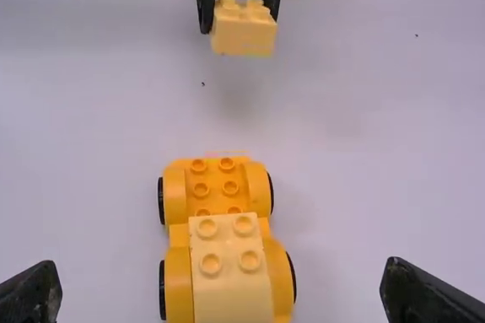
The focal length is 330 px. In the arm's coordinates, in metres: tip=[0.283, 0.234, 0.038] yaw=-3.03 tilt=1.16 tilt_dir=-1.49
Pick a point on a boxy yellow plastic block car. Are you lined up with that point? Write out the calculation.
Boxy yellow plastic block car: at (227, 275)
Going straight down, the gripper lands at: (215, 316)
Error right in the image ≈ 0.005 m
Error up in the image ≈ 0.016 m
Image right, in the arm's axes = (cos(yaw), sin(yaw)) = (cos(-3.03), sin(-3.03)) = (-0.994, -0.111)
Image up, in the arm's axes = (-sin(yaw), cos(yaw)) = (0.111, -0.994)
Move = error right × image right + error up × image up = 0.005 × (-0.994, -0.111) + 0.016 × (0.111, -0.994) = (-0.003, -0.016) m
Goal = tip + move = (0.283, 0.234) + (-0.003, -0.016) = (0.280, 0.218) m
Length of the move = √((-0.003)² + (-0.016)²) = 0.016 m
Lined up (within 0.02 m)? 0.016 < 0.02, so yes
